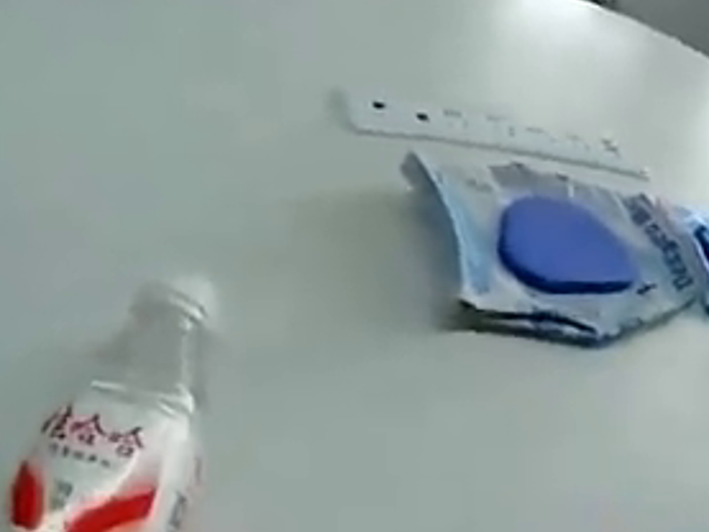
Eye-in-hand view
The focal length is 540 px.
Say the depth of the surface at (244, 305).
A) 169 mm B) 247 mm
=> B
Which would the camera see as farther away: the surface at (533, 269) or the surface at (147, 277)?
A) the surface at (533, 269) B) the surface at (147, 277)
=> A
Can you see whether the surface at (293, 118) or the surface at (692, 494) is farther from the camera?
A) the surface at (293, 118) B) the surface at (692, 494)
=> A
depth of the surface at (464, 379)
A) 485 mm B) 249 mm
=> B
